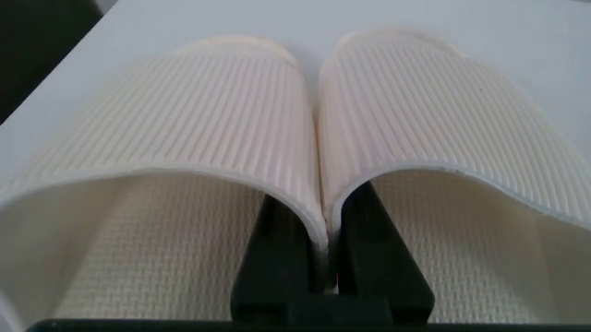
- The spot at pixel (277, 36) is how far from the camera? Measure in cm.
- I'd estimate 32.5 cm.
